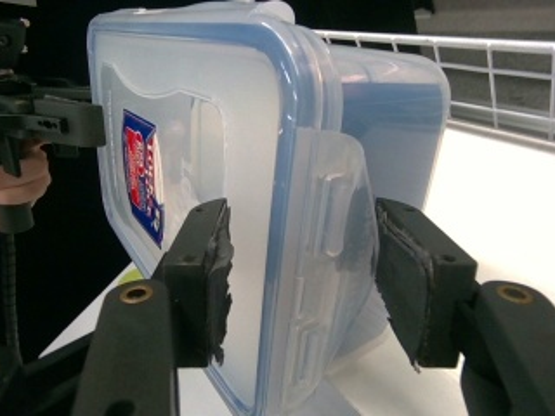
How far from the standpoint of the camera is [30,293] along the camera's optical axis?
1.207 metres

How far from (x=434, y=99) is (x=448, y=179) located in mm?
338

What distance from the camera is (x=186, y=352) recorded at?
72mm

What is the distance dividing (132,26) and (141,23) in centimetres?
1.3

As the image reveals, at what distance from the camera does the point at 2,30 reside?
242mm

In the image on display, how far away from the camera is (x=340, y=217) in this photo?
3.70 inches

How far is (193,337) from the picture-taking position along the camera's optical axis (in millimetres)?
71

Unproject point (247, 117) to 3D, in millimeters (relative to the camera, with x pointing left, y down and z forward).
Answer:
(8, -23, 96)

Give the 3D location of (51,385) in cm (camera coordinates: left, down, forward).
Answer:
(3.5, 2.8, 5.8)

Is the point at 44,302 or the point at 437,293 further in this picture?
the point at 44,302

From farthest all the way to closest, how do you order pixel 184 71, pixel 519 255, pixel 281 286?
1. pixel 519 255
2. pixel 184 71
3. pixel 281 286

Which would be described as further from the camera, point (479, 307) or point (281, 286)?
point (281, 286)

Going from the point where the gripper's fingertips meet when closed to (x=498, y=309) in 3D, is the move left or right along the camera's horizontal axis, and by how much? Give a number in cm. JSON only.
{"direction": "right", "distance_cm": 3.0}

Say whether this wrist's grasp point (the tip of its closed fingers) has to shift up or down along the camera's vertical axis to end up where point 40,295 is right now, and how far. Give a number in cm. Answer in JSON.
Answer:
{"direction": "down", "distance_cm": 28.4}

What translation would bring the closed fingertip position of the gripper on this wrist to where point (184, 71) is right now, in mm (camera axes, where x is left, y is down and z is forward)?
(40, -55, 22)

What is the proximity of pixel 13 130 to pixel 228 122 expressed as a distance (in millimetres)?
177

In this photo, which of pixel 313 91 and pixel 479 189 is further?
pixel 479 189

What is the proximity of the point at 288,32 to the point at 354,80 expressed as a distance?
21mm

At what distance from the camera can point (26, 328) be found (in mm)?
1303

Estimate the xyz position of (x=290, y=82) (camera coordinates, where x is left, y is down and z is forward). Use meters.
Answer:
(-0.003, -0.026, 0.079)

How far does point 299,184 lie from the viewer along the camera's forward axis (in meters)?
0.083

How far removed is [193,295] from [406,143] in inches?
3.14

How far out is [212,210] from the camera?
0.300ft

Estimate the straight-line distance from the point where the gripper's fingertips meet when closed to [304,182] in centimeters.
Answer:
3.1

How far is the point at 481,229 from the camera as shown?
371 millimetres

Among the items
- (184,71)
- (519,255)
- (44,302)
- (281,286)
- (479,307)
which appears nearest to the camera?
(479,307)
